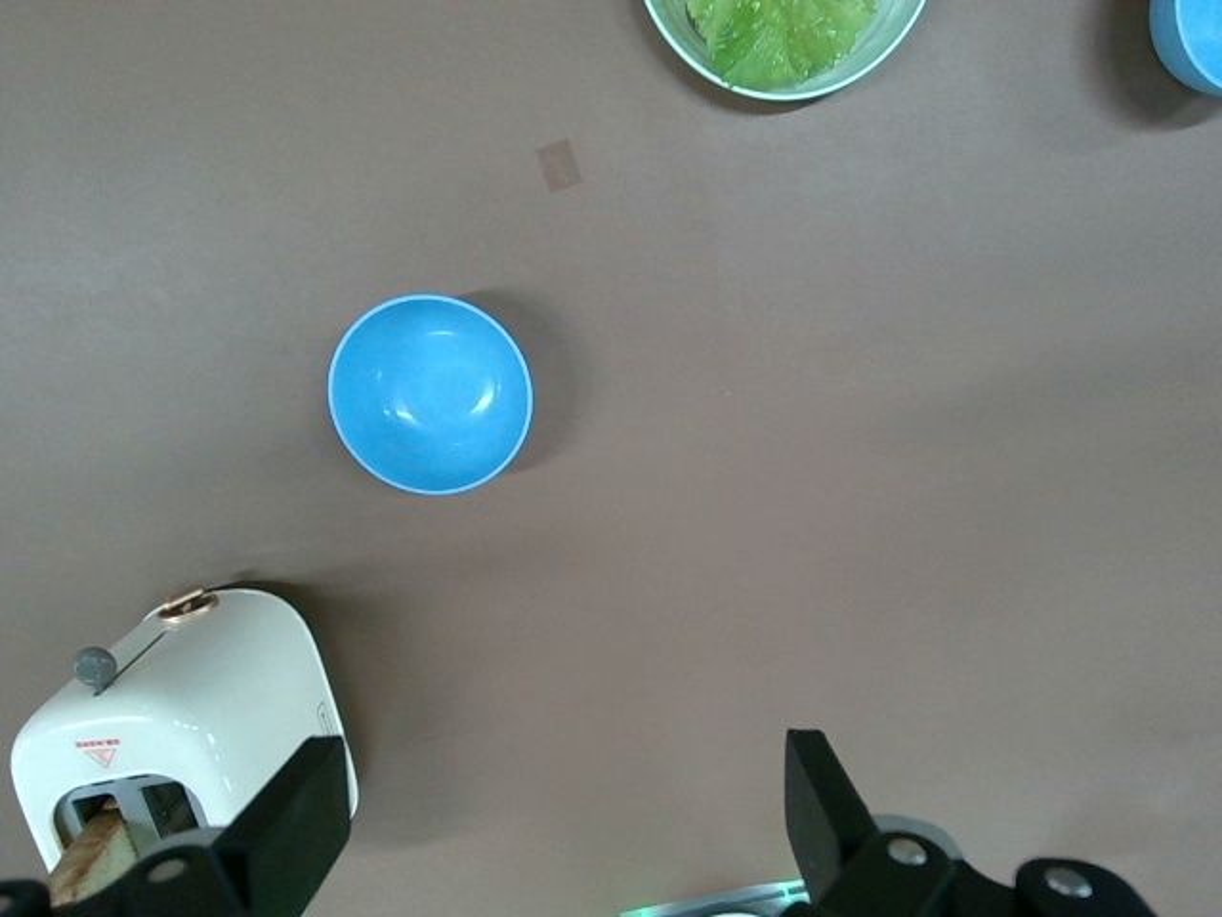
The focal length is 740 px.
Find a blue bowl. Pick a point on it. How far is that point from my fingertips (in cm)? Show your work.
Where the fingertips would meet: at (570, 746), depth ≈ 16.4 cm
Blue bowl: at (430, 392), depth ≈ 53.1 cm
Ahead = object depth − fingertip depth = 53.1 − 16.4 = 36.7 cm
Right of the fingertips ≈ -12.3 cm
Down from the fingertips ≈ -11.5 cm
Straight-line distance = √(ahead² + right² + down²) = √(36.7² + (-12.3)² + (-11.5)²) = 40.4 cm
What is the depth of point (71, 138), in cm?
48.4
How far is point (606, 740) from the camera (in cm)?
62.5
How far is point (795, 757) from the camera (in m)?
0.139
